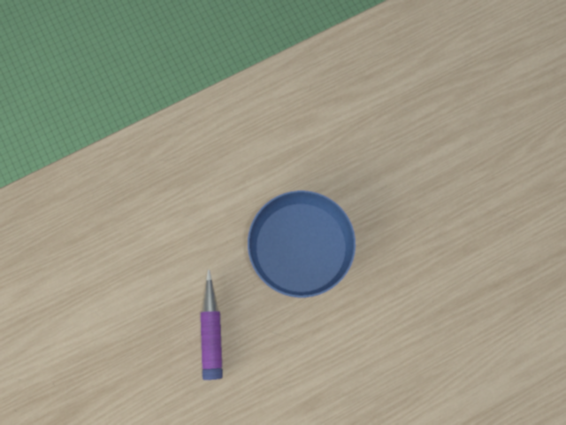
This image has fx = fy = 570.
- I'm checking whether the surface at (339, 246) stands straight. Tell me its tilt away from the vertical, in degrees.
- Roughly 90 deg
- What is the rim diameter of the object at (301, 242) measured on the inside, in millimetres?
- Roughly 86 mm
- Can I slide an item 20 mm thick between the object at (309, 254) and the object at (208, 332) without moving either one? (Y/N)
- Y
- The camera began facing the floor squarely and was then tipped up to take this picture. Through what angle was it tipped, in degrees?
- Roughly 13 deg
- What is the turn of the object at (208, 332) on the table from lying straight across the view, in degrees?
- Roughly 86 deg
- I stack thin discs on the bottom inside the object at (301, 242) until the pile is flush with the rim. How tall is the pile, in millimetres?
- Roughly 22 mm
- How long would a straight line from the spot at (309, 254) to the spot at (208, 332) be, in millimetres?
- Roughly 106 mm
